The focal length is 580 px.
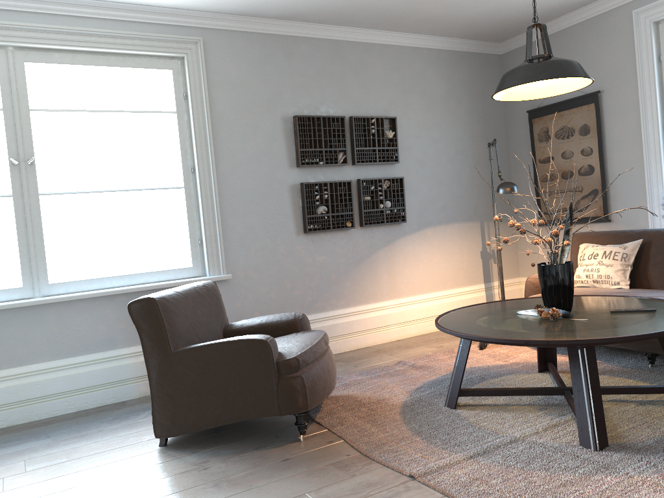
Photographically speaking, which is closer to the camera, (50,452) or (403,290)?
(50,452)

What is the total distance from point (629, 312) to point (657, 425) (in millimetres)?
545

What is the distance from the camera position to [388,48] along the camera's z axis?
17.0 feet

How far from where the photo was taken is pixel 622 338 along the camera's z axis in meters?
2.39

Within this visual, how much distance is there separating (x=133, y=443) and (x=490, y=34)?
15.3 feet

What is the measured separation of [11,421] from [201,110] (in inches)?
96.9

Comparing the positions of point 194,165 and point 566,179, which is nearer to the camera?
point 194,165

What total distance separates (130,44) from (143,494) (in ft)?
9.90

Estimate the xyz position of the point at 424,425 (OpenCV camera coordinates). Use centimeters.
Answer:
(47, 91, 291)

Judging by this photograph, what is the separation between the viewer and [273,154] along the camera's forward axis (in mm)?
4610

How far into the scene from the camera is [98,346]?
12.9 ft

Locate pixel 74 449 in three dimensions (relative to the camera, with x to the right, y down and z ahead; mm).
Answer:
(-1384, 1097, 3096)

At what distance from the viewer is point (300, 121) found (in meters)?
4.69

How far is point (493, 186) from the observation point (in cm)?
472

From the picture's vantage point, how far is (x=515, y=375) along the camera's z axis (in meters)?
3.62

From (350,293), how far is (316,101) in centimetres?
165

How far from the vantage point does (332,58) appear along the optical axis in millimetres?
4899

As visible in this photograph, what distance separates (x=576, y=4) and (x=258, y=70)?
9.00 ft

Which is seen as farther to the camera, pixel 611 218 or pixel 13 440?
pixel 611 218

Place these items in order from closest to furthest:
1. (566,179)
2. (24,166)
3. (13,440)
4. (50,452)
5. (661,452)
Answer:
(661,452) < (50,452) < (13,440) < (24,166) < (566,179)

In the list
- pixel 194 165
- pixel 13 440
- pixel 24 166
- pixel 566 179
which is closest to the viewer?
pixel 13 440

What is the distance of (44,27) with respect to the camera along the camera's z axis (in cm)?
378

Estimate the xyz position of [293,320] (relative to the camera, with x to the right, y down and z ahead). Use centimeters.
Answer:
(-23, 46, 347)
